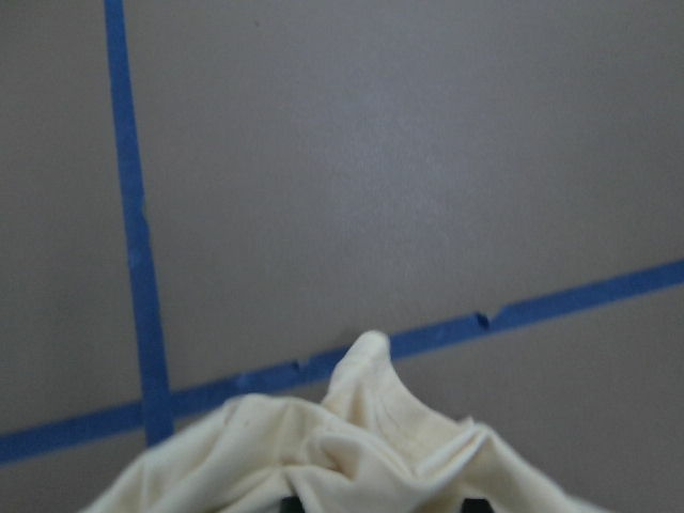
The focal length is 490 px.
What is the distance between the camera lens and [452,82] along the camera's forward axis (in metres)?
0.253

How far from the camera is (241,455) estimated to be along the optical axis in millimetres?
157

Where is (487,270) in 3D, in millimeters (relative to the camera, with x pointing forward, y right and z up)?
(207, 61, -7)

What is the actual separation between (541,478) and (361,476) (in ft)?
0.192

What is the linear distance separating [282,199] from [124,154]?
78mm

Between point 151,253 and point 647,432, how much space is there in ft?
0.671

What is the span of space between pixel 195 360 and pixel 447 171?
0.137 meters

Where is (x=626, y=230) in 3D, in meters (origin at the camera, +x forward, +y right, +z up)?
(0.218, 0.125, 0.011)

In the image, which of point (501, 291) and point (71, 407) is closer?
point (71, 407)

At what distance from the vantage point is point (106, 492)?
0.168 meters

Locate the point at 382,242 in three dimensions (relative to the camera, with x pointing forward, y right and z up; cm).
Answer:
(21.2, 1.7, 0.6)

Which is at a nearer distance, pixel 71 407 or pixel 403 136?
pixel 71 407

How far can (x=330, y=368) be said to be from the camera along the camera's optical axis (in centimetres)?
18.8

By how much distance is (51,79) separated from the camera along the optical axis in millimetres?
247

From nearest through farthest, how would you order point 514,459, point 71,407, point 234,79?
point 514,459 < point 71,407 < point 234,79

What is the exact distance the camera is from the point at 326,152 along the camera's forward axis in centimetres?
23.2

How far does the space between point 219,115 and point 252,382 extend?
0.130 m

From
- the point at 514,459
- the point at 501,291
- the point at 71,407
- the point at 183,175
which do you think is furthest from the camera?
the point at 183,175

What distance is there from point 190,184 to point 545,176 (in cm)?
16.2

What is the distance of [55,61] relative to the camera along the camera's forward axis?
0.252 metres

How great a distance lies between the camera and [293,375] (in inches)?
7.34

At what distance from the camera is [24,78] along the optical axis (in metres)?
0.247

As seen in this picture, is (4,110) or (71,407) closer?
(71,407)
